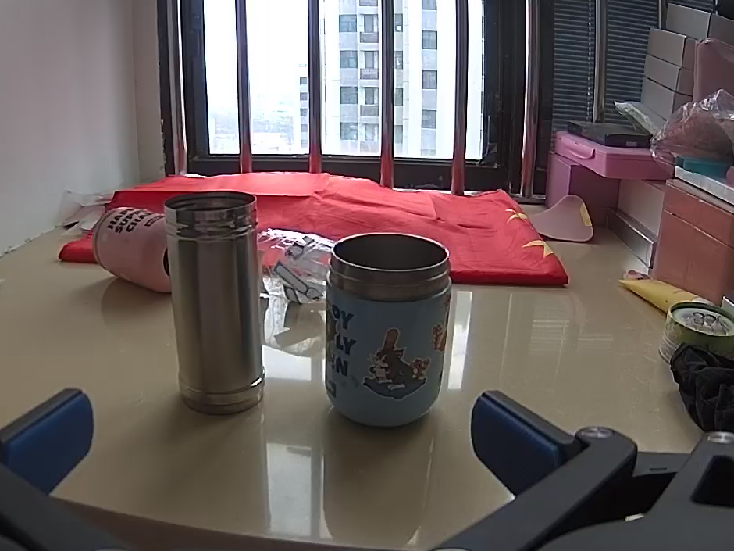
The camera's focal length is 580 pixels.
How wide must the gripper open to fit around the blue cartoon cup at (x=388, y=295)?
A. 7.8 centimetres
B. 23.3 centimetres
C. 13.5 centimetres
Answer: A.
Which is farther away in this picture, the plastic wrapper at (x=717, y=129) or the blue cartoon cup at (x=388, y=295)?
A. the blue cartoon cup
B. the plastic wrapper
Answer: B.
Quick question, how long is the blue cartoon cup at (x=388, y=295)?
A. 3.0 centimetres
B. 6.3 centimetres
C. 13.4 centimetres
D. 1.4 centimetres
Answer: C.
